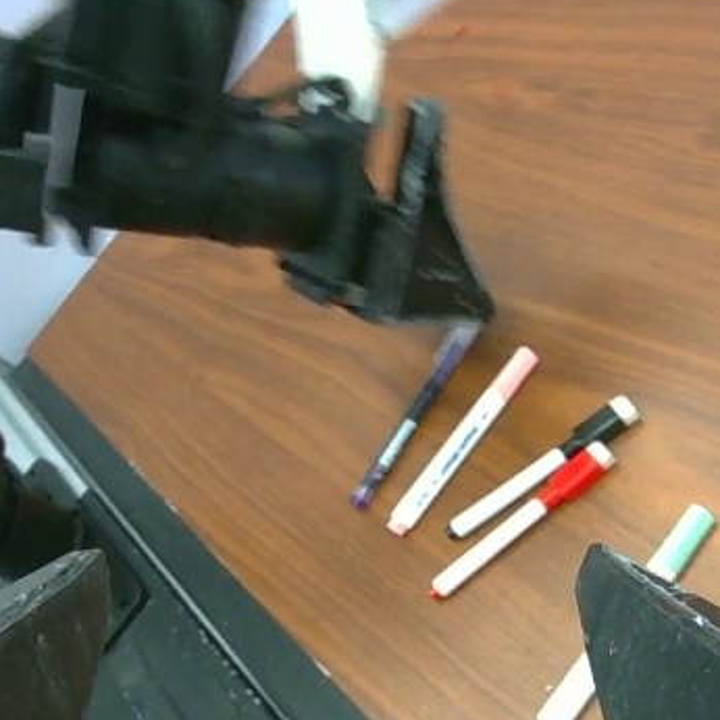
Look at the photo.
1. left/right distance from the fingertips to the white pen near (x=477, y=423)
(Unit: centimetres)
Maybe 7.1 cm right.
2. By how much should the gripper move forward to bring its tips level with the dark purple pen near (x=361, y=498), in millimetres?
The dark purple pen near (x=361, y=498) is 205 mm ahead.
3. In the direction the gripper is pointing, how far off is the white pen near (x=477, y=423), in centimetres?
Around 22.0 cm forward.
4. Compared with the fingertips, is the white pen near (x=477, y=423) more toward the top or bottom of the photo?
The white pen near (x=477, y=423) is nearer the top of the photo than the fingertips.
